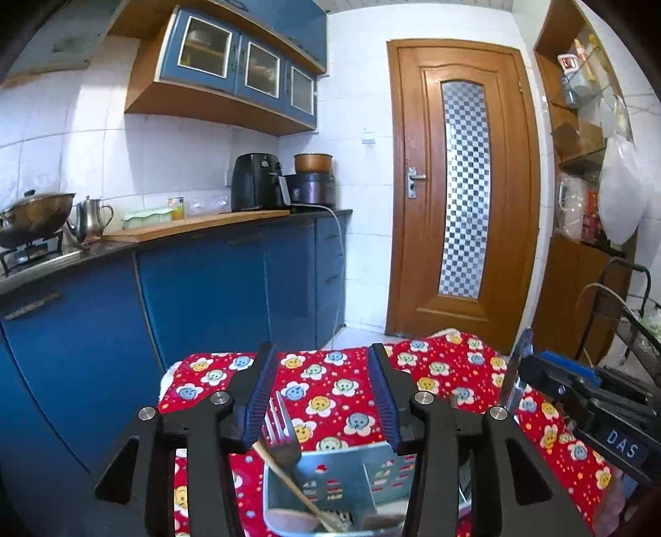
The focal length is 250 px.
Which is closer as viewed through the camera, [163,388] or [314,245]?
[163,388]

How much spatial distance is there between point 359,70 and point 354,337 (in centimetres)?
174.4

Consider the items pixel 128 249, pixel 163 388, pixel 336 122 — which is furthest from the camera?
pixel 336 122

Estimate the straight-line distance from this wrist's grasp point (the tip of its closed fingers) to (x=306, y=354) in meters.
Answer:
0.316

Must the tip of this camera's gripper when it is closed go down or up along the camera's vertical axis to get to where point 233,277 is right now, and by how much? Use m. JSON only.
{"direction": "up", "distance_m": 0.053}

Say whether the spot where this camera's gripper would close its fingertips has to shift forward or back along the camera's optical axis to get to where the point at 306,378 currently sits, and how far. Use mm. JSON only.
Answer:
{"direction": "forward", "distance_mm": 238}

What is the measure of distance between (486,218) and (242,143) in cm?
144.6

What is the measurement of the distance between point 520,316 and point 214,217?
162.5 centimetres

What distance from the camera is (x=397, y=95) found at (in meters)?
1.149

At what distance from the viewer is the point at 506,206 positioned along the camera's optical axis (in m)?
1.082

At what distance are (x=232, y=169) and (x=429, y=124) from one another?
3.730ft

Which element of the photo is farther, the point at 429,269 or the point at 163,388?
the point at 429,269

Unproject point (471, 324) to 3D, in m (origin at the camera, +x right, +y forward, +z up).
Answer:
(0.885, 1.345, -0.249)

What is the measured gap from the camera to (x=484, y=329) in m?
1.312

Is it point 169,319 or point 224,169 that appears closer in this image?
point 169,319

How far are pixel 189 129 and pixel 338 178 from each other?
3.001 feet

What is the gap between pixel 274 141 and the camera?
151.3cm

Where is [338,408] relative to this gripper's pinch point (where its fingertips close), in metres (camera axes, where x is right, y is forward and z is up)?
(0.019, 0.179, -0.131)

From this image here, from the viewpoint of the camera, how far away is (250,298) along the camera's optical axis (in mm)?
850

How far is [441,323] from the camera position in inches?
56.23

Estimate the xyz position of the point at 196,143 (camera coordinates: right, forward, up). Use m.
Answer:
(-0.633, 1.009, 0.687)

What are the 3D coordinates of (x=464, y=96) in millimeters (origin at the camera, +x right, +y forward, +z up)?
(787, 985, 1051)

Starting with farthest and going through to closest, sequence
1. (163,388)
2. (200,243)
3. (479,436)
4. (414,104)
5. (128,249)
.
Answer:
1. (414,104)
2. (200,243)
3. (128,249)
4. (163,388)
5. (479,436)

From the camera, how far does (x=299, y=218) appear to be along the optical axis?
1.047 metres

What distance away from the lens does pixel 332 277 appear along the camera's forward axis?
57.51 inches

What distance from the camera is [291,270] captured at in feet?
3.479

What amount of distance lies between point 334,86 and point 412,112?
536 millimetres
